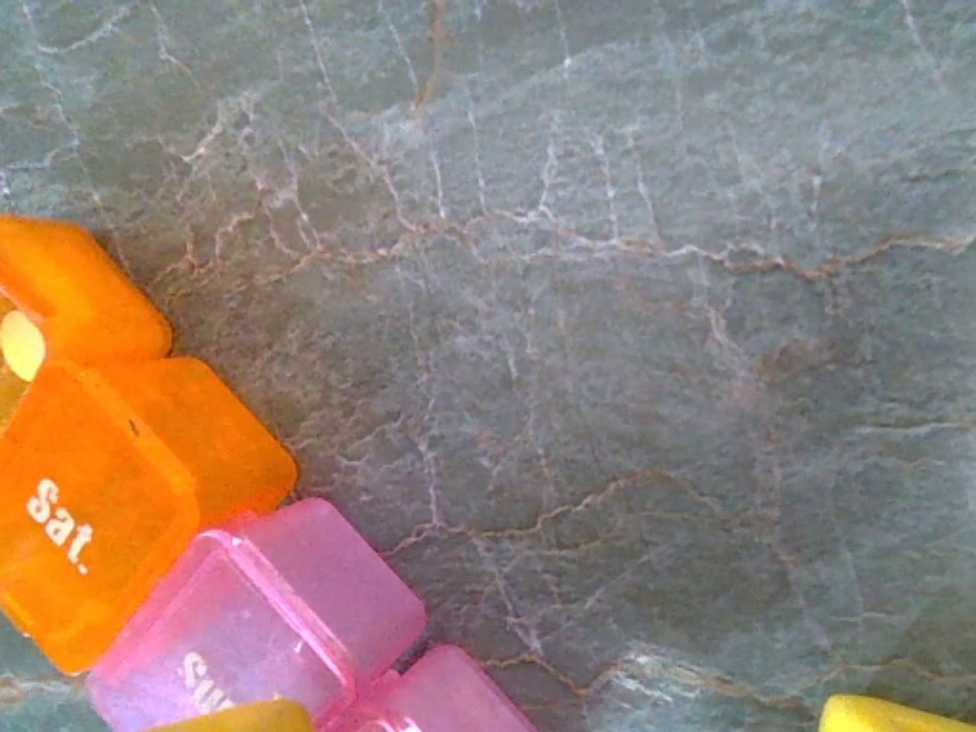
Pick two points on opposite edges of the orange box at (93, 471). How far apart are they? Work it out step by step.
Actual size ≈ 3.0 cm
Opposite edges: (27, 394), (172, 563)
Size in the image = √((172 − 27)² + (563 − 394)²) = 223 px
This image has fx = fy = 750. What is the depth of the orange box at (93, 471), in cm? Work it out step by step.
Depth = focal length × actual size / size in the image = 750 × 3.0 / 223 = 10.1 cm
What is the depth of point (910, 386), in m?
0.083
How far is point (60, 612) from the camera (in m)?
0.101
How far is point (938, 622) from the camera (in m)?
0.087
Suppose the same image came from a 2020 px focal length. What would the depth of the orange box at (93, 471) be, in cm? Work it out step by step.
Depth = focal length × actual size / size in the image = 2020 × 3.0 / 223 = 27.2 cm
